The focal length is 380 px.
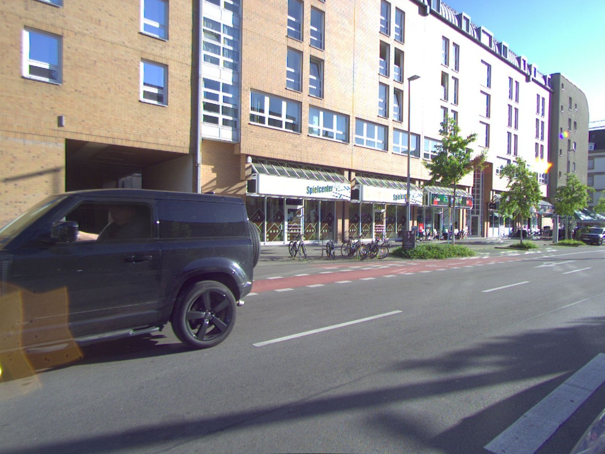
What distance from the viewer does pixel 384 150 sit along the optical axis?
25.7m

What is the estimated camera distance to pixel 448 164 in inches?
812

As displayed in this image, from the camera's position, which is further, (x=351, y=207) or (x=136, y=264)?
(x=351, y=207)

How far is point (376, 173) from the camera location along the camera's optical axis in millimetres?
26653

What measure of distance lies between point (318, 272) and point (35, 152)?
36.1 ft

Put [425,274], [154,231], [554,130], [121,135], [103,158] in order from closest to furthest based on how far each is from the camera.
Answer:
[154,231], [425,274], [121,135], [103,158], [554,130]

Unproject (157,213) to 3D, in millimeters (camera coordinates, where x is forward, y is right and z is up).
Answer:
(4845, -1843, 164)

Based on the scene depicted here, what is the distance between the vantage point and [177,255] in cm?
448

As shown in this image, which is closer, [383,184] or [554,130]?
[383,184]

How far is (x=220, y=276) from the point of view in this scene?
5.12 meters

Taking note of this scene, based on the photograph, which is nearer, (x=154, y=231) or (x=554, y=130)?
(x=154, y=231)

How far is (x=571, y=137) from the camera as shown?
48449 millimetres

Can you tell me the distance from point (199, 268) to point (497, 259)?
15.9 meters

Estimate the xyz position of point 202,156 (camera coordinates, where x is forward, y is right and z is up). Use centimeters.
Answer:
(1841, -482, 333)

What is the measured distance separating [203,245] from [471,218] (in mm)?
36483

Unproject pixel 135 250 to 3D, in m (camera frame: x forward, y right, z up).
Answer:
(4.21, -1.84, -0.25)

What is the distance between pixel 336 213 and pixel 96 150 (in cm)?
1366

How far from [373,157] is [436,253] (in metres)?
8.98

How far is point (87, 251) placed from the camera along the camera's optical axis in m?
3.93

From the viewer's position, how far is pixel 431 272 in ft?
39.3

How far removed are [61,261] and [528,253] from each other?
2273cm

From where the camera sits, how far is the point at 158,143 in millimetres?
16404

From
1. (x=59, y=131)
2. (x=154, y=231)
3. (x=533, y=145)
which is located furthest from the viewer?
(x=533, y=145)
